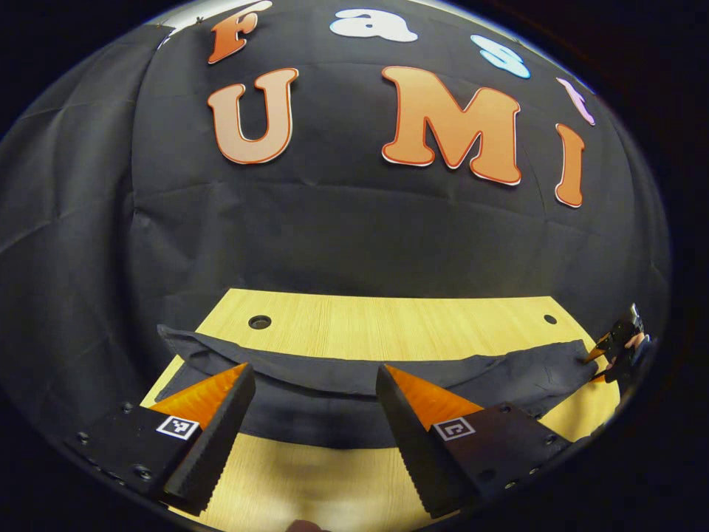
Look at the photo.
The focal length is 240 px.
In the real scene, the spot at x=432, y=329 and the square black-and-white marker tag near x=179, y=425 are separated by 0.570 m, point to point.
The spot at x=432, y=329 has a depth from the camera of 0.548 m.
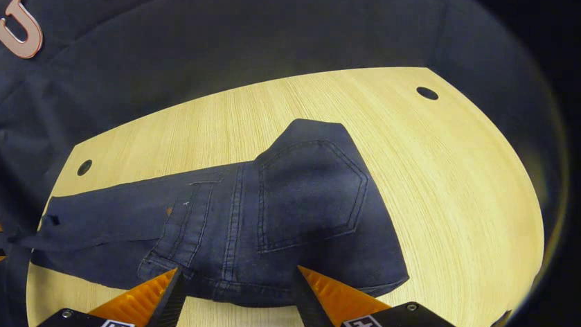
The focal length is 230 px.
In the real scene, the spot at x=101, y=62 and the spot at x=282, y=44 are separated by 0.435 m, point to point.
The spot at x=174, y=235 has a depth from the camera of 0.211 m.
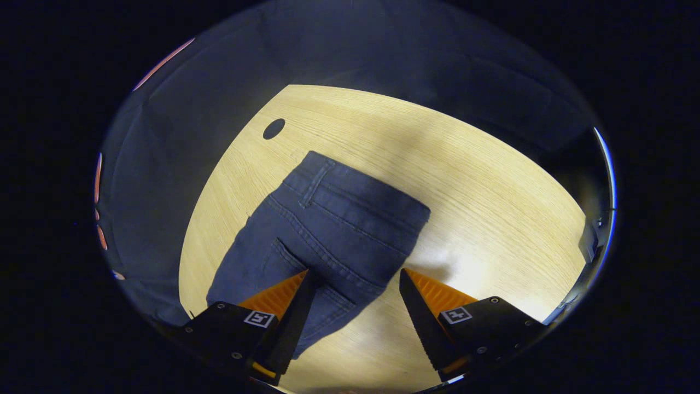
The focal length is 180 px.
In the real scene, the spot at x=245, y=167 and the light wooden table near x=481, y=180 are separated by 0.395 m, point to point.
The spot at x=471, y=179 has a depth from the camera of 0.166 m.
